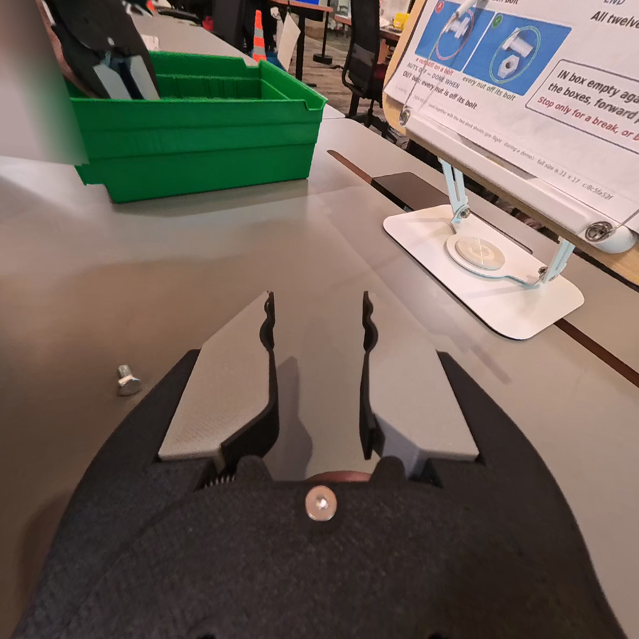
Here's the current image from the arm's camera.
Operator: Next, the distance between the white stand located at (484, 269) and the green bin located at (207, 138). Give it in cm.
Robot: about 36.1 cm
Operator: Estimate depth: the short bolt located at (128, 380). Give it in cm.
Robot: about 18.2 cm
Operator: distance camera the grey table located at (207, 276)
Give it in cm.
Robot: about 26.7 cm
Operator: Tell me how much more distant the green bin located at (207, 138) is than the point at (157, 372). Give it in cm.
Robot: about 10.9 cm
Operator: depth from camera for the white stand located at (484, 269)
Give it in cm.
Robot: about 32.4 cm
